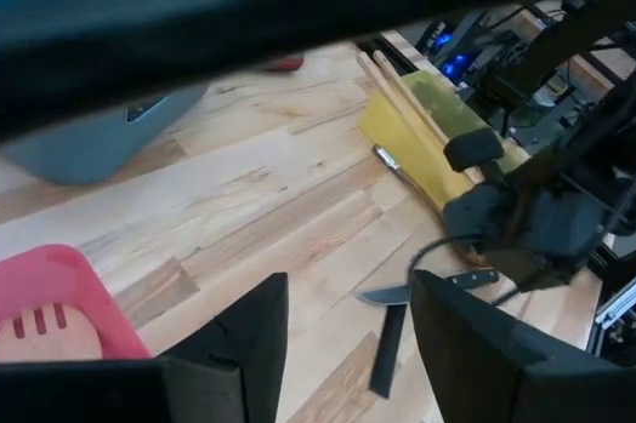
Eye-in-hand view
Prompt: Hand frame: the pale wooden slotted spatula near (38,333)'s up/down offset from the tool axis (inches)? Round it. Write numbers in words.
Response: Down four inches

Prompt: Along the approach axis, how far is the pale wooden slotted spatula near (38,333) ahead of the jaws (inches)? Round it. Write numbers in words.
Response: Five inches

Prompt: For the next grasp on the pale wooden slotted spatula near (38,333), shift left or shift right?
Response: Left

